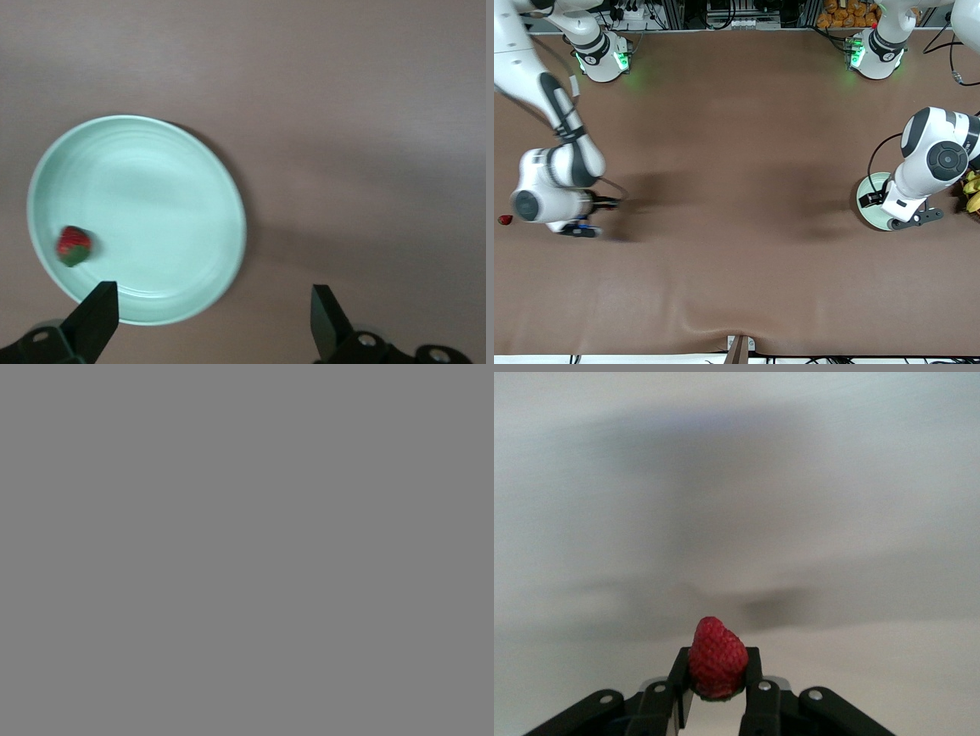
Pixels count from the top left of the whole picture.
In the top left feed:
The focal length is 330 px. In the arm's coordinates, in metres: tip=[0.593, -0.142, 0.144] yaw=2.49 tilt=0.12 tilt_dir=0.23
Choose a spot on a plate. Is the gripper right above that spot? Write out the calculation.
Plate: pixel (153, 213)
Spot straight below the gripper: (234, 224)
Gap right in the picture: about -0.079 m
Gap up in the picture: about 0.004 m
Picture right, in the arm's axes = (cos(yaw), sin(yaw)) = (cos(2.49), sin(2.49)) = (-0.795, 0.606)
Picture up, in the arm's axes = (-sin(yaw), cos(yaw)) = (-0.606, -0.795)
Move = gap right * picture right + gap up * picture up = -0.079 * (-0.795, 0.606) + 0.004 * (-0.606, -0.795) = (0.060, -0.051) m
Goal = tip + move = (0.593, -0.142) + (0.060, -0.051) = (0.653, -0.193) m
Distance to move = sqrt(0.060^2 + (-0.051)^2) = 0.079 m
Lined up (within 0.02 m)? 0.079 >= 0.02, so no
